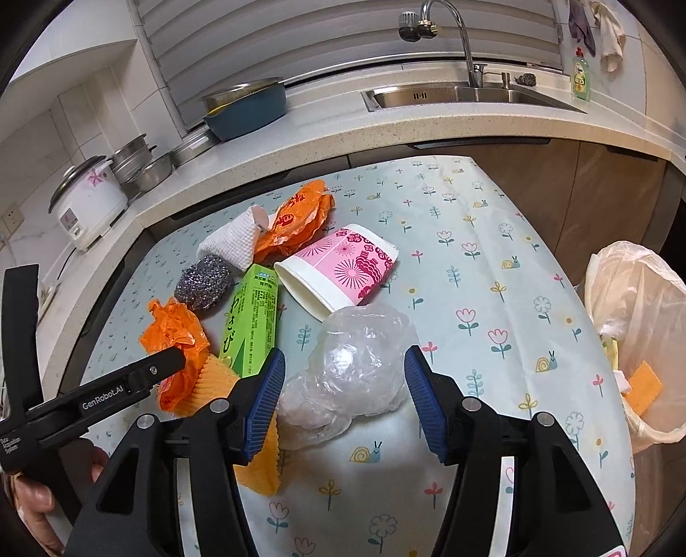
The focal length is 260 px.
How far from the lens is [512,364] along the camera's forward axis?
5.87 inches

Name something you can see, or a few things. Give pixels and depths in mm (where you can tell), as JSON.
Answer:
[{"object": "crumpled clear plastic bag", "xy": [356, 364]}, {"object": "blue pot", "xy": [249, 107], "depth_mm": 573}, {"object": "tipped pink paper cup", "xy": [343, 266], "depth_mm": 207}, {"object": "rice cooker", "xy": [85, 201]}, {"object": "sink", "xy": [463, 94], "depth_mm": 639}, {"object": "white liner", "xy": [634, 325]}]

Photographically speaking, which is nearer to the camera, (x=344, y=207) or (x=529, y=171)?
(x=344, y=207)

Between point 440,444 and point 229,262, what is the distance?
0.869 feet

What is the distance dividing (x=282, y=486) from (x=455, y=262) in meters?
0.224

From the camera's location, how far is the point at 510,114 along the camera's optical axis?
1.041ft

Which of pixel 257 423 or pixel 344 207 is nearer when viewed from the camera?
pixel 257 423

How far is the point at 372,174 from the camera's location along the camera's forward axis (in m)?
0.378

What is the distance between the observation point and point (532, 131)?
12.79 inches

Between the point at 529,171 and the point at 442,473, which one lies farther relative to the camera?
the point at 529,171

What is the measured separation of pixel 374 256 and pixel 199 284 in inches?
6.93

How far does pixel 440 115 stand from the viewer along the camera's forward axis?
0.343 meters

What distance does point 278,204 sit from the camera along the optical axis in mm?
395

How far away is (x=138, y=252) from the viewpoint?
18.65 inches

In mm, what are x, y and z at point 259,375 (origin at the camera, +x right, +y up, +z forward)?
(-33, -34, 97)

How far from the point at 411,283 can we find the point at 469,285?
0.050m

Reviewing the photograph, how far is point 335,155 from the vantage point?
1.317ft

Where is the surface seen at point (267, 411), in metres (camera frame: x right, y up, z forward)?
(-0.029, -0.047, 0.091)
